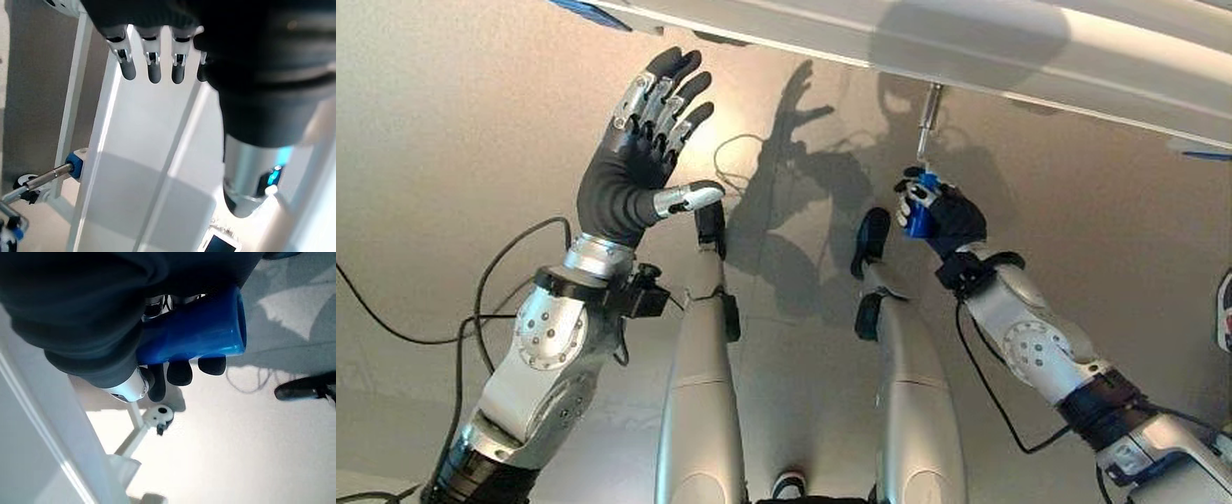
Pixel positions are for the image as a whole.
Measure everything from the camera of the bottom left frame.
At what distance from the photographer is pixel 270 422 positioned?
2.140ft

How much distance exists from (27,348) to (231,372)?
0.622 m

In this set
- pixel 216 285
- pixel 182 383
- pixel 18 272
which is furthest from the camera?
pixel 182 383

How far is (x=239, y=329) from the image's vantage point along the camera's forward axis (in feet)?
0.258

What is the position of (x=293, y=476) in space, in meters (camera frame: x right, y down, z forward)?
(0.570, 0.386, 0.712)

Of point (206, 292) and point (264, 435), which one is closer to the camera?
point (206, 292)

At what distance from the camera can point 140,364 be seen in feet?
0.377

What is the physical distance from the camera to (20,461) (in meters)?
0.134

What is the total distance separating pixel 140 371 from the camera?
0.359ft

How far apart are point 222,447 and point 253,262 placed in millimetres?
848

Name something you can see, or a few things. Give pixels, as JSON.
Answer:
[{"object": "blue crank handle", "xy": [194, 330]}]

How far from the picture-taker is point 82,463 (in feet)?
0.603

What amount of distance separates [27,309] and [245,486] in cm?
107.0

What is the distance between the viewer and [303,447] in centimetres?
64.4

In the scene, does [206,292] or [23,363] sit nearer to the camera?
[206,292]

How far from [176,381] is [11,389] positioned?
0.128 metres

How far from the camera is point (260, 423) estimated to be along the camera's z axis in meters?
0.672

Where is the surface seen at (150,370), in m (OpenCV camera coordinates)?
(-0.008, -0.012, 0.130)
